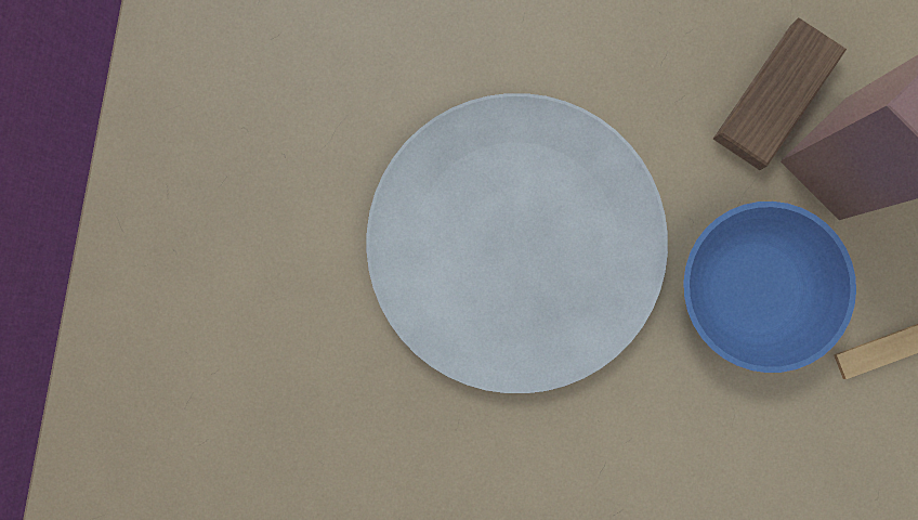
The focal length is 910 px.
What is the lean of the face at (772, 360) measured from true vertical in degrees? 25 degrees
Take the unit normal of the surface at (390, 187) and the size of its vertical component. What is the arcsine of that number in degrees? 65 degrees
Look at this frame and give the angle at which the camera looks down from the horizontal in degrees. 86 degrees
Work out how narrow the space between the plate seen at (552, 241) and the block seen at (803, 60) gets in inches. 1.6 inches
